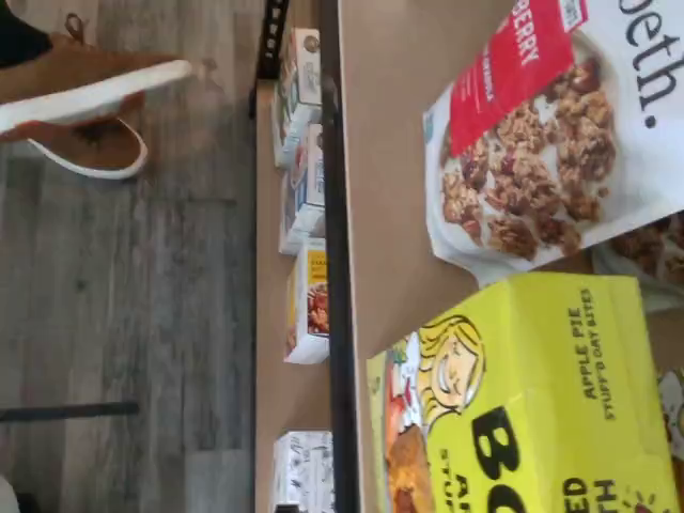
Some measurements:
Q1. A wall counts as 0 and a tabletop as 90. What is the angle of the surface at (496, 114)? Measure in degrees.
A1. 15°.

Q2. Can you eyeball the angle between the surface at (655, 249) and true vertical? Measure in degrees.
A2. 10°.

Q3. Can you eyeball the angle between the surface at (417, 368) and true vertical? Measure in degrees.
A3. 5°.

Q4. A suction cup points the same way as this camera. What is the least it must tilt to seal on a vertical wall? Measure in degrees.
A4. 67°.

